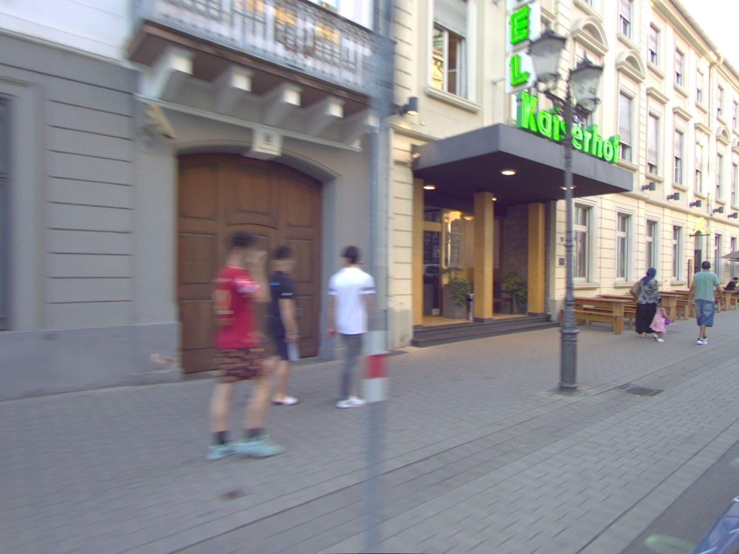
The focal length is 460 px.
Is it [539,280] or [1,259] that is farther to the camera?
[539,280]

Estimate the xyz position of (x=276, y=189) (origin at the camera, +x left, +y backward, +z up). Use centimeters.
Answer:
(152, -757, 138)

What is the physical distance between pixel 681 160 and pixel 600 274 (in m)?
9.59

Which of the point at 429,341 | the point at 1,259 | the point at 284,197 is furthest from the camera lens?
the point at 429,341

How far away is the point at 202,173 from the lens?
6833mm

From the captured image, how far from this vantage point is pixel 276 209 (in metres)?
7.57

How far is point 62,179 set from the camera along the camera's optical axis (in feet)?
17.5

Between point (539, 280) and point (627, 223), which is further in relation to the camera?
point (627, 223)

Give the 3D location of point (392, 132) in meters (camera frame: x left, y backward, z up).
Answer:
(-0.10, -1.97, 0.60)

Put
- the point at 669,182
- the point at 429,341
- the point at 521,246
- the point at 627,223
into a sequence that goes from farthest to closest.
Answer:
the point at 669,182, the point at 627,223, the point at 521,246, the point at 429,341

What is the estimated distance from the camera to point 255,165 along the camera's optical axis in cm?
733

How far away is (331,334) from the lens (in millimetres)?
5404

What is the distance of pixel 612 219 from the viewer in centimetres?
1417

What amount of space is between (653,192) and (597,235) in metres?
4.68

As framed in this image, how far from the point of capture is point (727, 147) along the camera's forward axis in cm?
2255

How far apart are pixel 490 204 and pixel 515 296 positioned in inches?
101

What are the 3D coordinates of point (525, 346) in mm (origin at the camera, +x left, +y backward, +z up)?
(-3034, -8828, -1294)

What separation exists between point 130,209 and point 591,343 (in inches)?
337

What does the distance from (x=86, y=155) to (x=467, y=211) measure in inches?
353

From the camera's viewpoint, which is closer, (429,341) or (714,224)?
(429,341)

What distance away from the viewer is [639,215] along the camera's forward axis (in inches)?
616

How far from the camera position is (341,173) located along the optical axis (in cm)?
786

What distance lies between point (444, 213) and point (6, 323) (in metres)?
9.06
